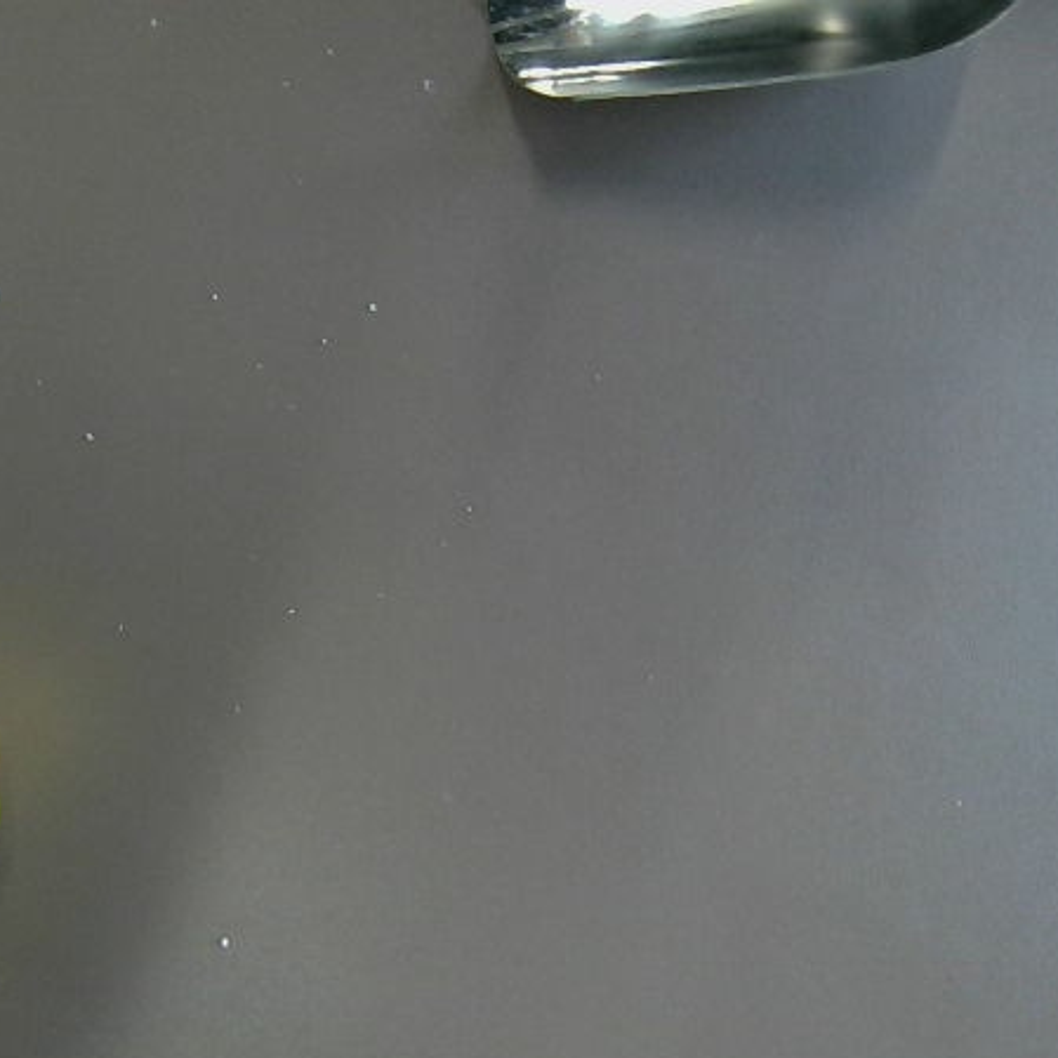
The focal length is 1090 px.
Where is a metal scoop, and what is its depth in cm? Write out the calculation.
Pixel: (571, 48)
Opposite edges: (498, 49), (941, 49)
Span in pixels = 941 − 498 = 443 px
Actual span ≈ 11.4 cm
Depth = focal length × actual span / span in pixels = 1090 × 11.4 / 443 = 28.0 cm
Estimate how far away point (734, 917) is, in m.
0.313
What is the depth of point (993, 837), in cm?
31.6
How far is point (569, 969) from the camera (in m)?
0.311
